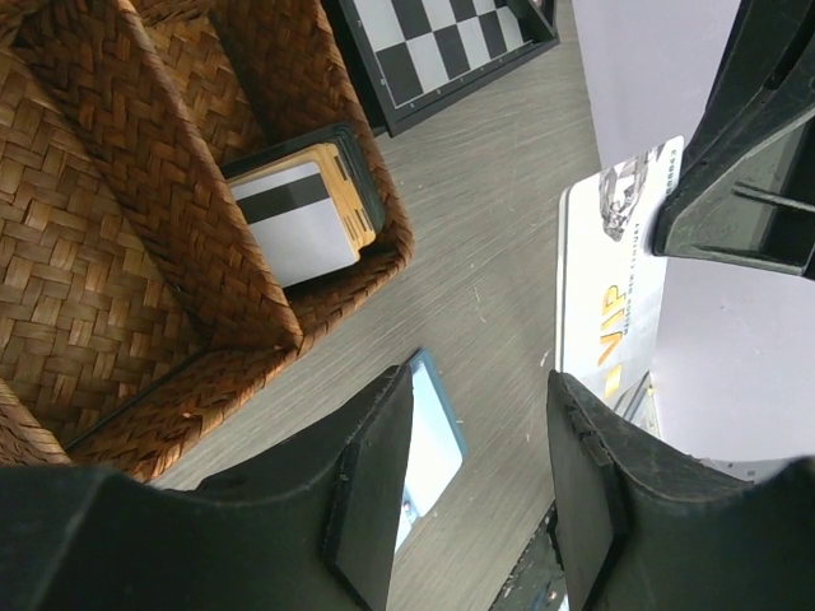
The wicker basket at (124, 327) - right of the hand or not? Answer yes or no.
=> no
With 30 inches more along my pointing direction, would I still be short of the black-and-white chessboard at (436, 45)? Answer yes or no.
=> no
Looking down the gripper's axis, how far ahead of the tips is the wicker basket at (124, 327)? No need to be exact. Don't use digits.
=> three inches
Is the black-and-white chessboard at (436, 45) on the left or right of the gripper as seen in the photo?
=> left
